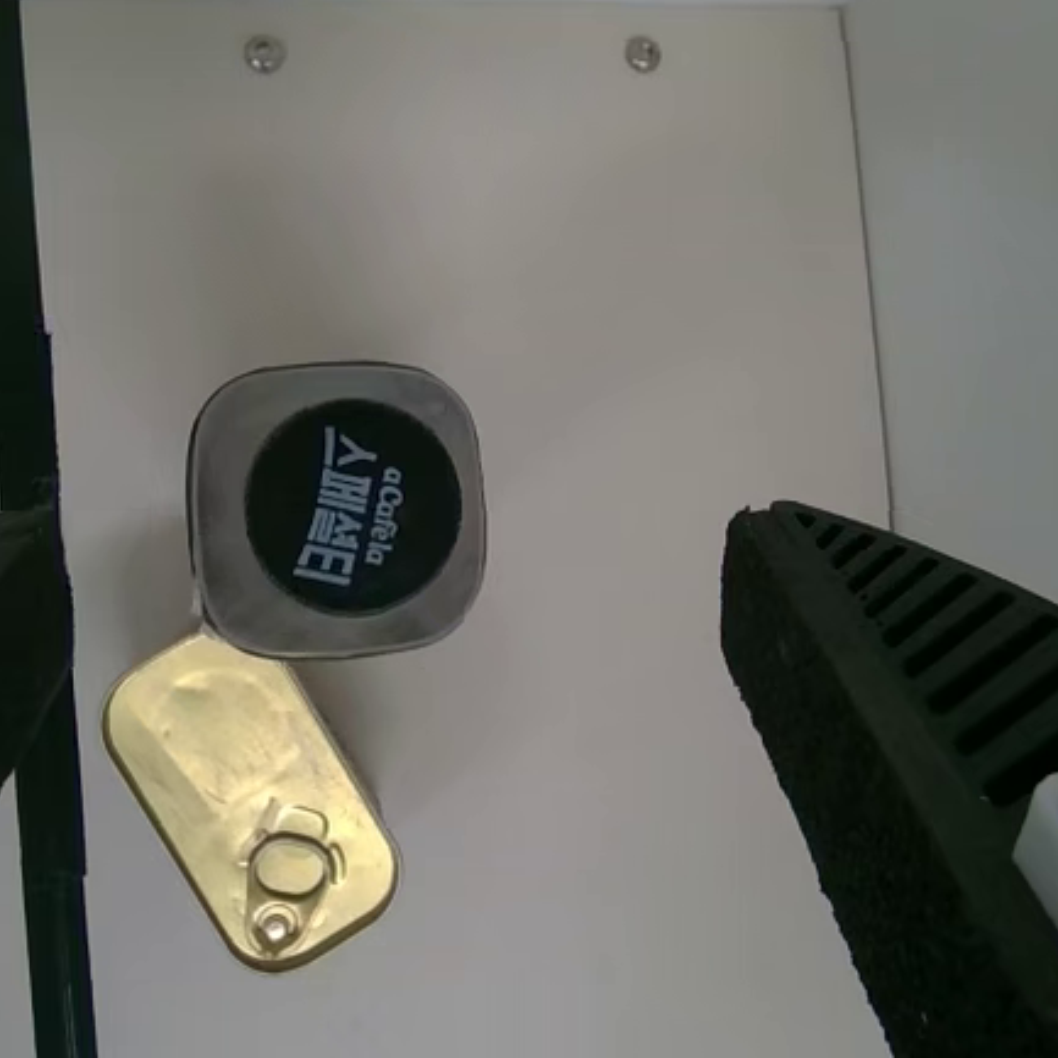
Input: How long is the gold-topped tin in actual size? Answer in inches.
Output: 3.8 inches
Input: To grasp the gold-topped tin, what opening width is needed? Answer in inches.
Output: 2.1 inches
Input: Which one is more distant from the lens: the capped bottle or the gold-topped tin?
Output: the gold-topped tin
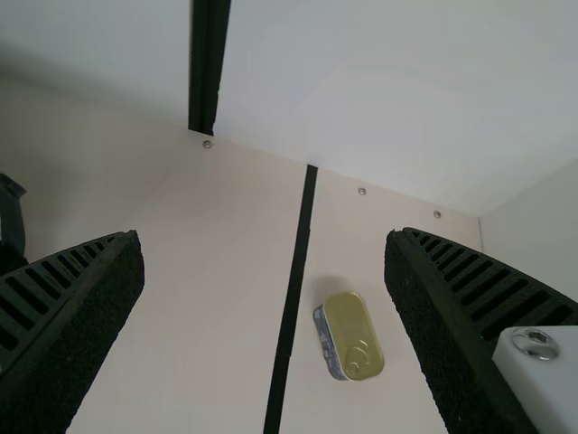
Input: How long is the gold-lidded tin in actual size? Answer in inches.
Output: 3.9 inches
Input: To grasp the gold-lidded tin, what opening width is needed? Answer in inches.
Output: 2.6 inches
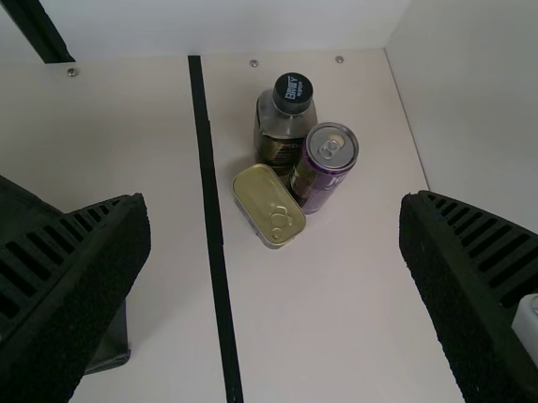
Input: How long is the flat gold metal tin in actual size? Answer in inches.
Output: 4.0 inches
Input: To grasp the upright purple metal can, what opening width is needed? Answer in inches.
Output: 1.8 inches
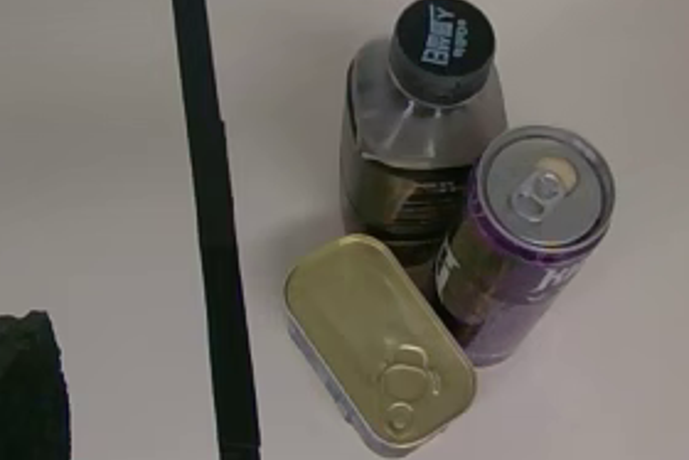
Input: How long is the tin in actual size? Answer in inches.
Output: 4.0 inches
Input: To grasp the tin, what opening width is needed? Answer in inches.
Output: 2.3 inches
